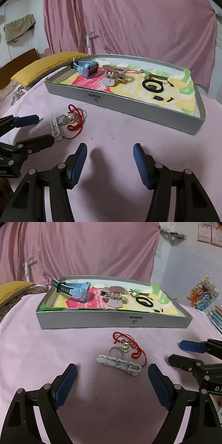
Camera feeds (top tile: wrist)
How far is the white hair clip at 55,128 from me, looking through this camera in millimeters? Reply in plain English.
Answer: I'd say 154 mm.
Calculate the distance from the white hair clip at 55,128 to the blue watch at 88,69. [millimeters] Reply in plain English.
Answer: 174 mm
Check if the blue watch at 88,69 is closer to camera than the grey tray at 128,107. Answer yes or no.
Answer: No.
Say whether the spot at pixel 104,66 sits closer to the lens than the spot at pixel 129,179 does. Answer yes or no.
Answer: No.
